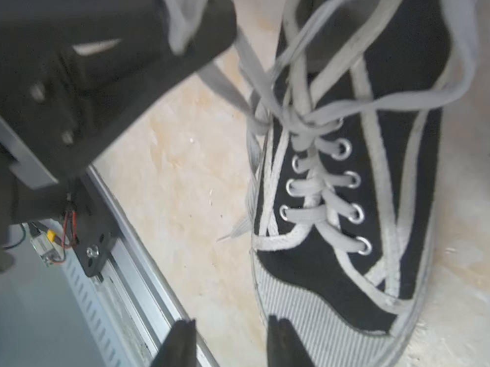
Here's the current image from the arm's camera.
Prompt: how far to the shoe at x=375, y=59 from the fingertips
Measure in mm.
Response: 96 millimeters.

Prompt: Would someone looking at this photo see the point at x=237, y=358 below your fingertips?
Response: Yes.

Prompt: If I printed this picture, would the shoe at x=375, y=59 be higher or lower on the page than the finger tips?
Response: Higher.

